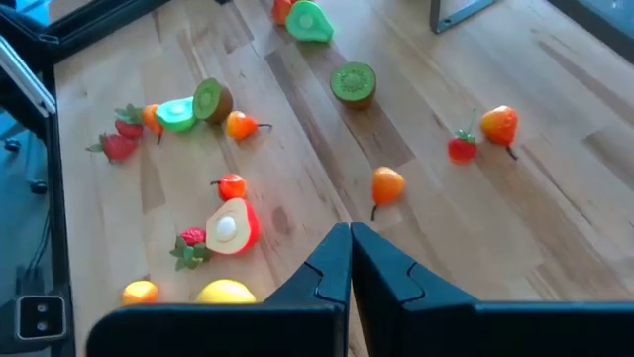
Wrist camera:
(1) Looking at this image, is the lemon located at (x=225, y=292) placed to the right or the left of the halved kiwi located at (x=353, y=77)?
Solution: left
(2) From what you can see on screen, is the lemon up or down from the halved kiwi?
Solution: down
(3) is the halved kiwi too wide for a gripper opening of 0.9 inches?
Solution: yes
